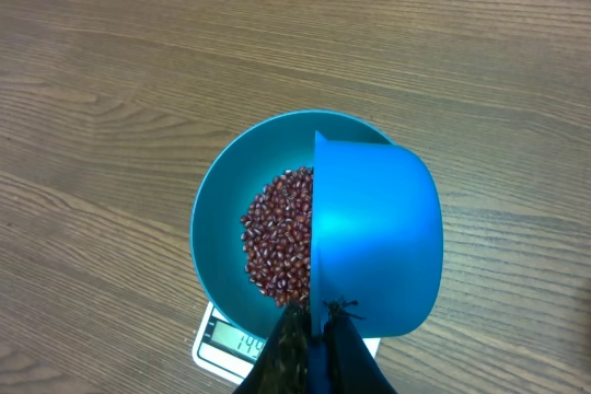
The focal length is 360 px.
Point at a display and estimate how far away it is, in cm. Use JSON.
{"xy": [235, 342], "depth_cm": 31.2}
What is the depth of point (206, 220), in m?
0.269
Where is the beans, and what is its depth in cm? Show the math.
Pixel: (270, 246)
Opposite edges: (273, 299), (277, 176)
Size in the image = √((277 - 273)² + (299 - 176)²) = 123 px
True size ≈ 10.4 cm
Distance from the camera = focal length · true size / size in the image = 360 · 10.4 / 123 = 30.4 cm
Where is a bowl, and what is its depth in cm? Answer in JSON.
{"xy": [221, 197], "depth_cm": 28.3}
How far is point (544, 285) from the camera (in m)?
0.305
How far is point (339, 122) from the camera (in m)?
0.269
